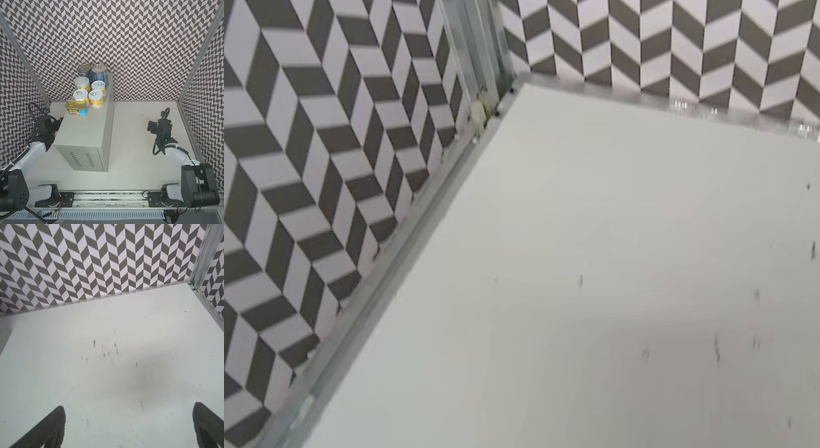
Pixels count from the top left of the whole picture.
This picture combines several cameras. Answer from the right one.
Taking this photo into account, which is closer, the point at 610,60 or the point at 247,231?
the point at 247,231

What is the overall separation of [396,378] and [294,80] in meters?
0.173

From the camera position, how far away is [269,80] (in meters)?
0.360

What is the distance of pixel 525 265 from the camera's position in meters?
0.373

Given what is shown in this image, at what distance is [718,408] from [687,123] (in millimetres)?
220

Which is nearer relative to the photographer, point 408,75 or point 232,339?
point 232,339

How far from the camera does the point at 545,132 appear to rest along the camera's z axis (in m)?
0.448

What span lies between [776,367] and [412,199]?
0.306 meters

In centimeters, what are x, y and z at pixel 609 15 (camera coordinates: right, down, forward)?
(7.6, -15.1, 45.3)

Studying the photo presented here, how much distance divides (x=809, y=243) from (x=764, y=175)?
63 mm

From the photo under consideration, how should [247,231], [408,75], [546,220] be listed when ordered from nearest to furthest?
1. [247,231]
2. [546,220]
3. [408,75]

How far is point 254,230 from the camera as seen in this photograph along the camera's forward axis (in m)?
0.367

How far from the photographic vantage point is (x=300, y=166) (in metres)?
0.390

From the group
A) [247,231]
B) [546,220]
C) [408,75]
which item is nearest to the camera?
[247,231]

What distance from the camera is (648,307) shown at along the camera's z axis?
13.24 inches

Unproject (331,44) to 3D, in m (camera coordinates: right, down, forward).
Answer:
(-0.109, -0.100, 0.395)

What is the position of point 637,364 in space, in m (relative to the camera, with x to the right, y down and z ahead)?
(0.068, 0.076, 0.314)

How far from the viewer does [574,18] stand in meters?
0.469

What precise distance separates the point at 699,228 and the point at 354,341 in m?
0.241

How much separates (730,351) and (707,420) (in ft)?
0.140

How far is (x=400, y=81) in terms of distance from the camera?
46.1 centimetres

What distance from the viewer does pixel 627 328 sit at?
1.083 ft
